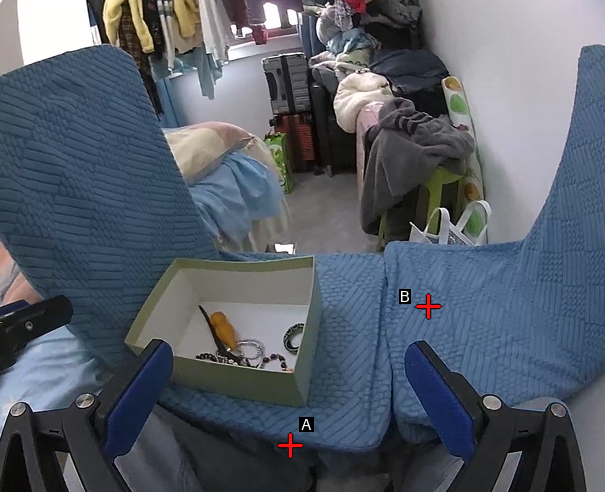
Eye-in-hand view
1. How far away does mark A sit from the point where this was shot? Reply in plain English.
I'd estimate 11.5 inches.
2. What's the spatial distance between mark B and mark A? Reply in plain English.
Straight line: 11.8 inches.
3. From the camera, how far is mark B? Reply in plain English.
That's 16.3 inches.
